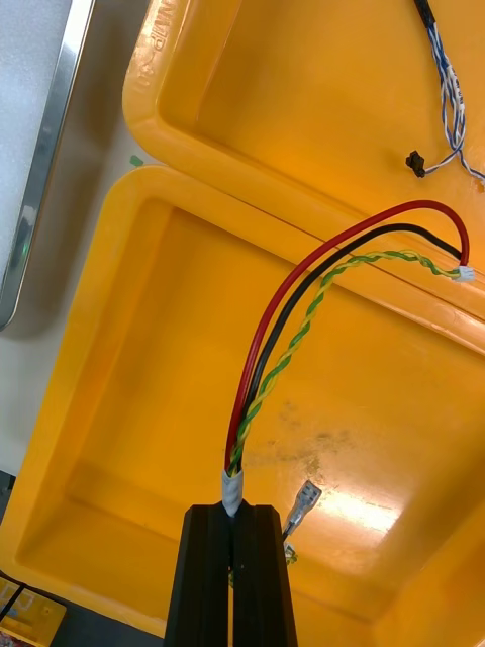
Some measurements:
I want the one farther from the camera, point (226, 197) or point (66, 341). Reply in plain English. Point (66, 341).
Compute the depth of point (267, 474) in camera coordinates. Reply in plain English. Maybe 31.0 cm.
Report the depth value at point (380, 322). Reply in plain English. Roughly 26.0 cm from the viewpoint.
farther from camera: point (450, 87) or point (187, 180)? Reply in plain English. Point (450, 87), by depth.
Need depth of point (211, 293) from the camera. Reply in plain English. It's 26.4 cm away.
